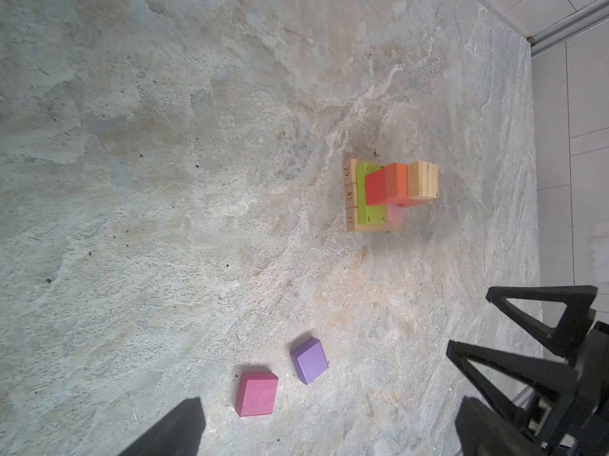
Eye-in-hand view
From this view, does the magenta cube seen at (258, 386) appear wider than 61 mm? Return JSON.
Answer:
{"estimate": false}
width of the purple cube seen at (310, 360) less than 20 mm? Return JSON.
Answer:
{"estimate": false}
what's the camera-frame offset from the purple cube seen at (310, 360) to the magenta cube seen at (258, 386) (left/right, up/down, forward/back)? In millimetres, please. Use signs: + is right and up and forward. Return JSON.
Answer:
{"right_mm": -42, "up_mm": -9, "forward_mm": -31}
